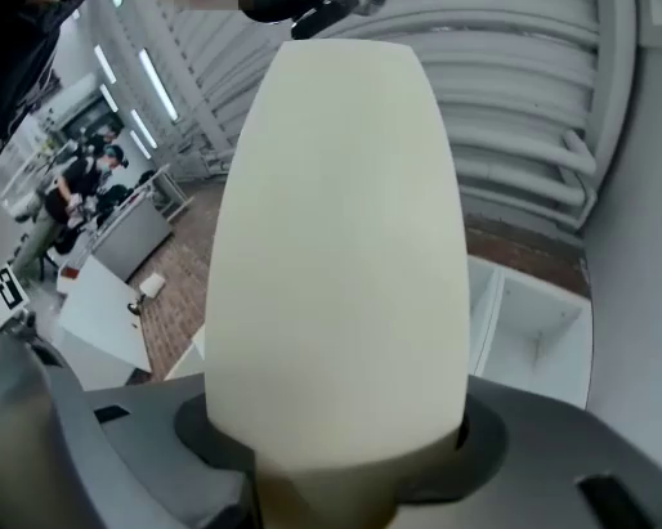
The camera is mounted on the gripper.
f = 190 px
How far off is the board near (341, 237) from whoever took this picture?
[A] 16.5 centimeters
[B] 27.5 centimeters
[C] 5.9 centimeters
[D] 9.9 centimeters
C
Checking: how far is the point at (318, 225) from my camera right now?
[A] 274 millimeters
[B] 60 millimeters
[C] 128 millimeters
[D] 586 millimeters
B
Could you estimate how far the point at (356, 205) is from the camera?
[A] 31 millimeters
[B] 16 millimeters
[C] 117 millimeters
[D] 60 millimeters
D
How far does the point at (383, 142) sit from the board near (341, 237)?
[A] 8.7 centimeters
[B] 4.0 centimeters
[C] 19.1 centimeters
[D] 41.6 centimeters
B
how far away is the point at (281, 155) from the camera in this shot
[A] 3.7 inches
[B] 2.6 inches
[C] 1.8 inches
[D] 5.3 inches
B
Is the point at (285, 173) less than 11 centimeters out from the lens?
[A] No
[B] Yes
B
